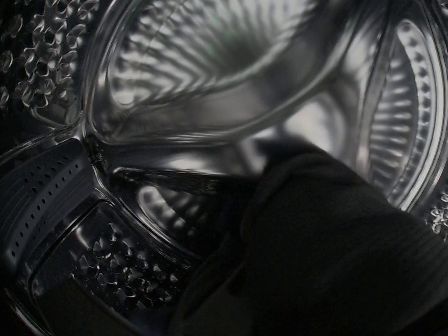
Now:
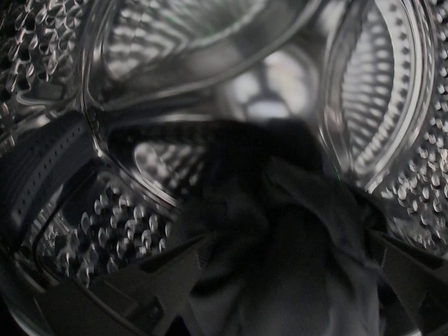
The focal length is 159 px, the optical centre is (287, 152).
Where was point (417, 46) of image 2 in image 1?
[438, 83]
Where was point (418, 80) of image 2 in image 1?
[439, 119]
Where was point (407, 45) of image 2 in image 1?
[428, 82]
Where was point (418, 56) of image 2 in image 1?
[439, 93]
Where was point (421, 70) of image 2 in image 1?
[443, 108]
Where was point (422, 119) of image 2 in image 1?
[442, 157]
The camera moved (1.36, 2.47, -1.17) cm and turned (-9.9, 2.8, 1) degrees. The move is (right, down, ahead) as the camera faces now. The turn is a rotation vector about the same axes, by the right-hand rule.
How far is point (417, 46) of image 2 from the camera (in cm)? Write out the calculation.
In image 1: (438, 83)
Lens distortion: too large to triangulate
Depth by eye ≈ 16.7 cm
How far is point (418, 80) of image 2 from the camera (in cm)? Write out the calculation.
In image 1: (439, 119)
Lens distortion: too large to triangulate
Depth by eye ≈ 19.2 cm
